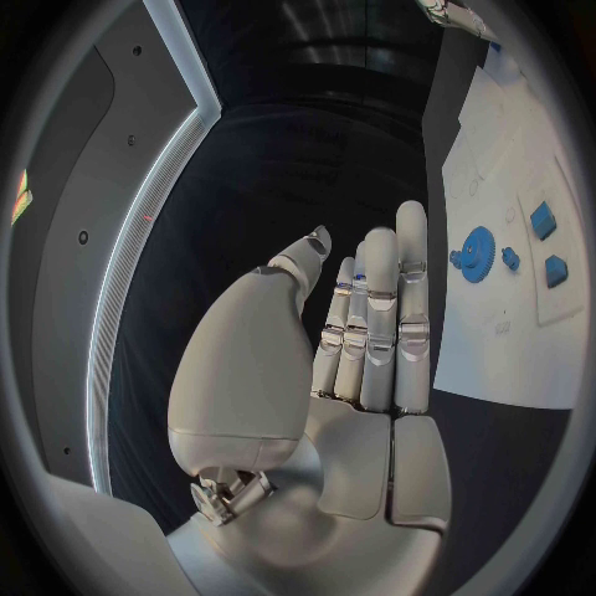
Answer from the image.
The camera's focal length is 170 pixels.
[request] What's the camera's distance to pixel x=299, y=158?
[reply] 806 mm.
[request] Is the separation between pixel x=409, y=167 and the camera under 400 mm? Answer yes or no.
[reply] No.
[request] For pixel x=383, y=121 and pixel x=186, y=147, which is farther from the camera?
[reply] Pixel x=186, y=147.
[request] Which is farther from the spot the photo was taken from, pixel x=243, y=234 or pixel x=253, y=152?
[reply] Pixel x=253, y=152.
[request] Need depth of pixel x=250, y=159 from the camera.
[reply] 880 mm.
